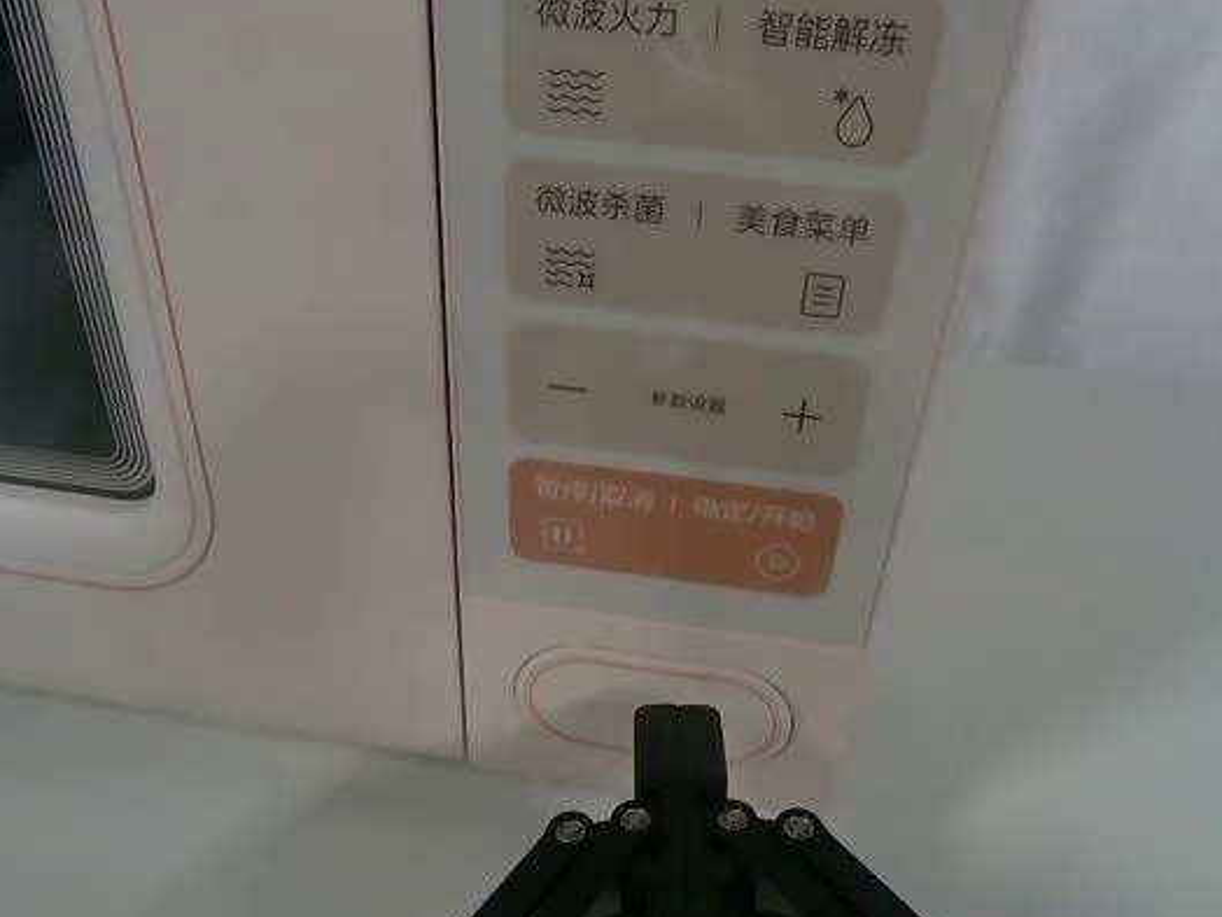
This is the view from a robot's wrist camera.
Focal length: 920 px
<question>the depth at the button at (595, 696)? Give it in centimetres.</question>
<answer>About 19.0 centimeters from the camera.</answer>
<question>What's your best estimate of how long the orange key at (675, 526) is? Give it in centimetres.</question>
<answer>5.9 centimeters or so.</answer>
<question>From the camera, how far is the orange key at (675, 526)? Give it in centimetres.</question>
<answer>That's 16.5 centimeters.</answer>
